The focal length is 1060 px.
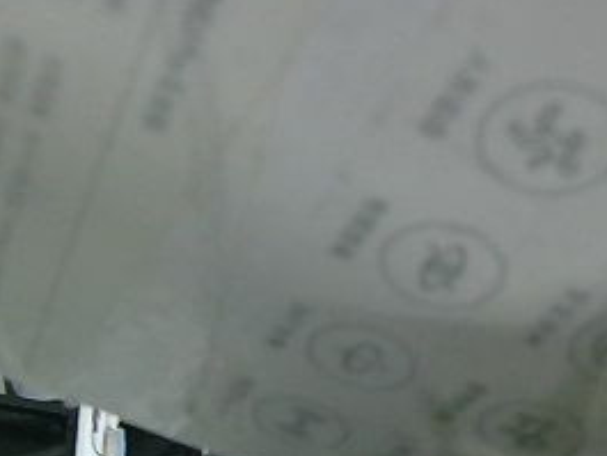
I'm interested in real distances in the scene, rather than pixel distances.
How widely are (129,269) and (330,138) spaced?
0.086 feet

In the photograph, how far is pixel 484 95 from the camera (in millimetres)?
88

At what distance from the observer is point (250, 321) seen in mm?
108

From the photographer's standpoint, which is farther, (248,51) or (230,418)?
(230,418)

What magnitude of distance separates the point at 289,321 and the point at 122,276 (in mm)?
17

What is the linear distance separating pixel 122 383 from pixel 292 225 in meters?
0.03

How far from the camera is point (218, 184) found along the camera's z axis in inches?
3.84

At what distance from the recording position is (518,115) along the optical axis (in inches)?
3.48

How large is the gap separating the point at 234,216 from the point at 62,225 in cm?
1.7

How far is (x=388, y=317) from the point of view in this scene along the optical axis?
0.10 metres

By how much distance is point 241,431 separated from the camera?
11.9 centimetres

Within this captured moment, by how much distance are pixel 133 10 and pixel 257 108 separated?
0.041 feet

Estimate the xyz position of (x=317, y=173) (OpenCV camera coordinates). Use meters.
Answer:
(0.001, -0.005, 0.095)

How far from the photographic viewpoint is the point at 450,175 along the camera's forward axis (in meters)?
0.09

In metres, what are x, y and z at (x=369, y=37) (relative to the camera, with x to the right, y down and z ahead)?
(0.005, -0.015, 0.087)

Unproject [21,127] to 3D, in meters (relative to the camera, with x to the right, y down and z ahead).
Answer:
(-0.025, -0.009, 0.097)

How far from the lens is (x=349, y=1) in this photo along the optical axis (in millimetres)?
85

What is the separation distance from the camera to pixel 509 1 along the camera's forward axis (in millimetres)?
83
